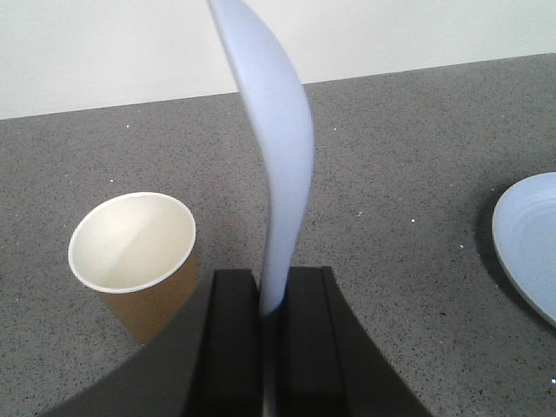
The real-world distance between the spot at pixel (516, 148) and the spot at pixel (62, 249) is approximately 56.6 cm.
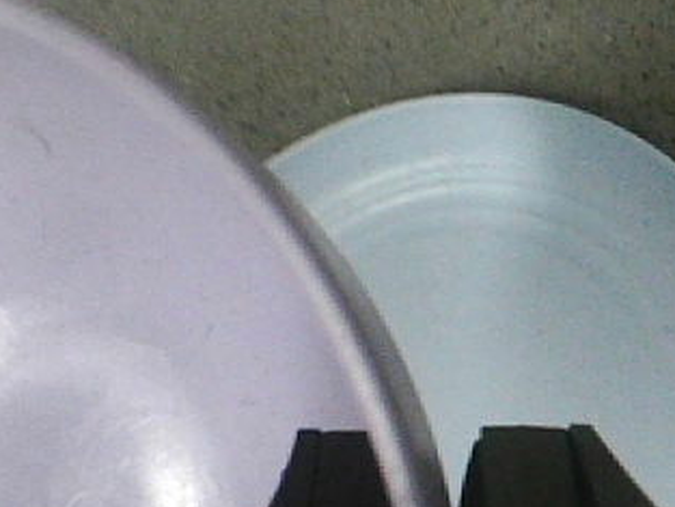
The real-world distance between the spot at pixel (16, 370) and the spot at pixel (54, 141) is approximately 4.2 cm.
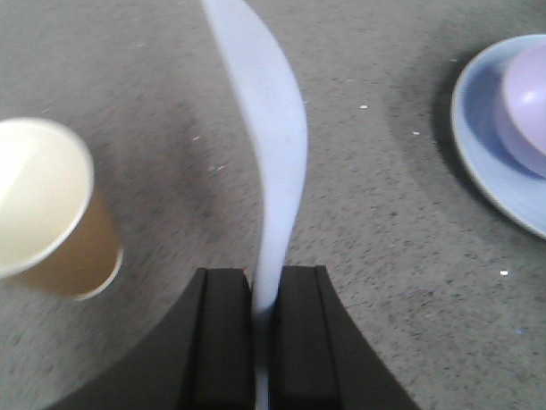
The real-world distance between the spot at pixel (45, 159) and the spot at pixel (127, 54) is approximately 20.9 cm.
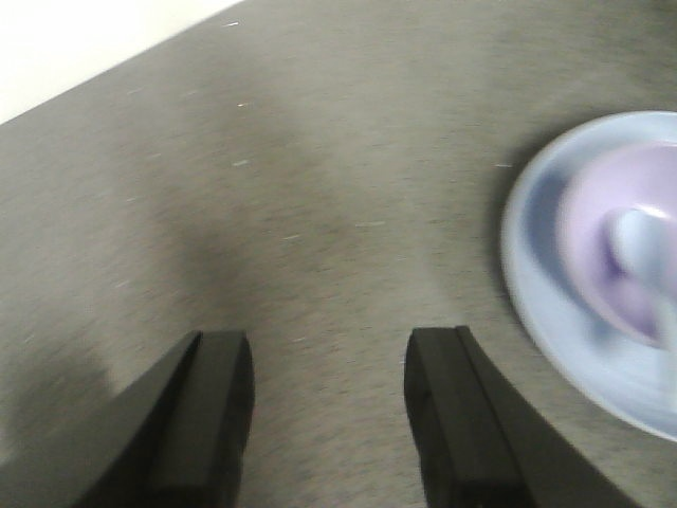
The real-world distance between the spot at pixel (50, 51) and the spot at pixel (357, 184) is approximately 29.4 cm.
